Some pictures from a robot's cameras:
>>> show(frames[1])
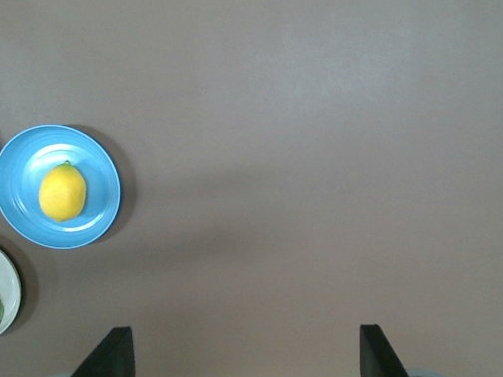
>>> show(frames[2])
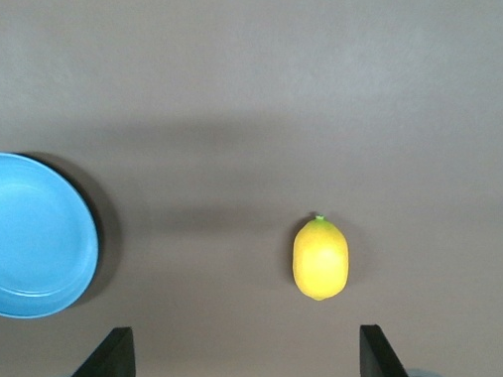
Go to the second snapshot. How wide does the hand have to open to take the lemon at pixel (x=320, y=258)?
Close to 2.2 inches.
